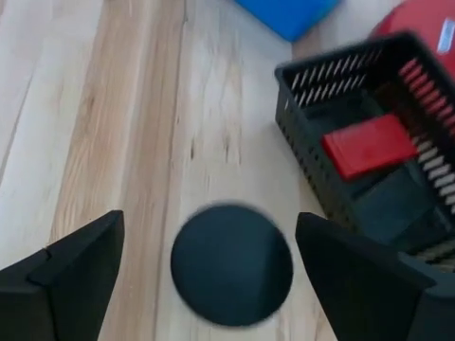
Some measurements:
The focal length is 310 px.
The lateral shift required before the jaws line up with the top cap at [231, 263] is 7 mm right.
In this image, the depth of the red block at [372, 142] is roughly 224 mm.
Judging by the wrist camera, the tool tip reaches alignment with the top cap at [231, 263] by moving down.
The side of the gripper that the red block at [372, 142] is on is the right.
